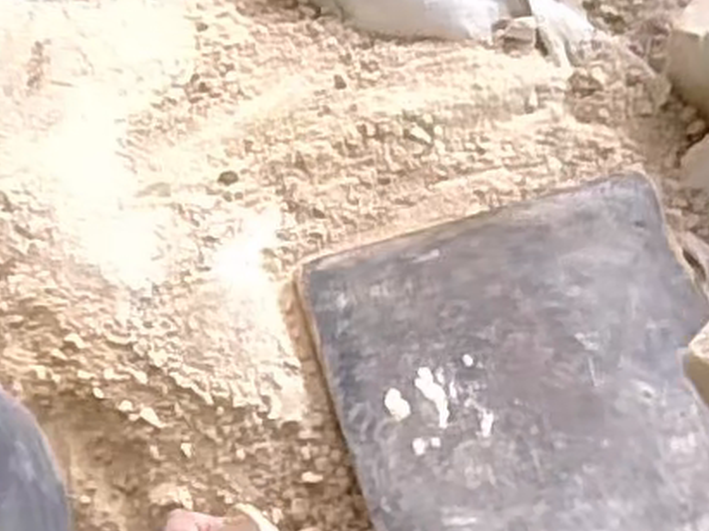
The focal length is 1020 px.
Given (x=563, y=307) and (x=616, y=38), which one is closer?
(x=563, y=307)

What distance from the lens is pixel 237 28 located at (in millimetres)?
789

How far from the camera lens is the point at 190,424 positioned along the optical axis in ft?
2.07

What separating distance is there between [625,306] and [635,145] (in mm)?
146

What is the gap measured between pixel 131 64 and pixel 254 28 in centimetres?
10.0

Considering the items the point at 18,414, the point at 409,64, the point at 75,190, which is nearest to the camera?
the point at 18,414

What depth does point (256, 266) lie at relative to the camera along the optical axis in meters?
0.66

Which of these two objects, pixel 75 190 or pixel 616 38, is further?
pixel 616 38

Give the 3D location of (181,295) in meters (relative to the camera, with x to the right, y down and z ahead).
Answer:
(-0.109, 0.019, 0.643)

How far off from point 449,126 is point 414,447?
8.99 inches

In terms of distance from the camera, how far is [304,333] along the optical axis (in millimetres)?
654

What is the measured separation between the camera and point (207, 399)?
0.63 metres

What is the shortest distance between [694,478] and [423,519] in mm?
160

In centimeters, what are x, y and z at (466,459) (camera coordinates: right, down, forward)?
(6.7, 11.6, 60.6)

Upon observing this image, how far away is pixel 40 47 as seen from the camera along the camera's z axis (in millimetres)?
746

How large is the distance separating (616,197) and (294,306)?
0.22 m

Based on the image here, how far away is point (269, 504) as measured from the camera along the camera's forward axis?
631mm

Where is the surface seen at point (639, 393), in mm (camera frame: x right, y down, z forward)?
(172, 78, 612)

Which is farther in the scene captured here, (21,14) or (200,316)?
(21,14)

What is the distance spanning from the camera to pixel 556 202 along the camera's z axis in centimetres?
67.4

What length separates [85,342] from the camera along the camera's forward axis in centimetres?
63.9

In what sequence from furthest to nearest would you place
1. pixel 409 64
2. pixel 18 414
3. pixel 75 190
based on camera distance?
pixel 409 64
pixel 75 190
pixel 18 414

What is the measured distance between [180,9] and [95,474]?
0.37m
